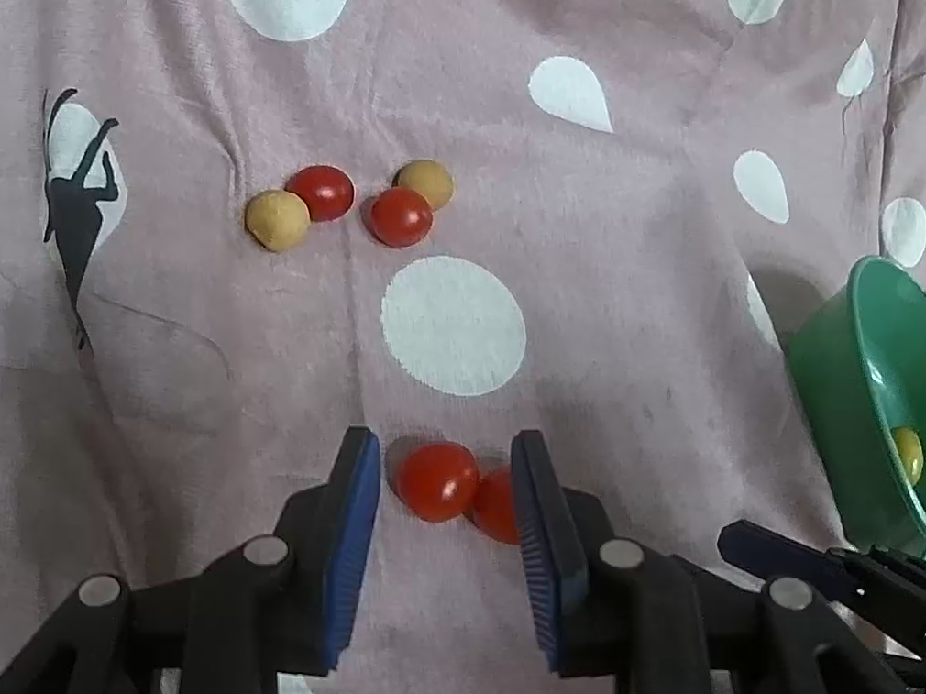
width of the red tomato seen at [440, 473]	2.9 cm
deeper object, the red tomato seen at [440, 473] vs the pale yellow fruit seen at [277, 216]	The pale yellow fruit
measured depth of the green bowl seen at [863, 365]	21.6 cm
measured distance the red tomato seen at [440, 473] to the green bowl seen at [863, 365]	20.4 cm
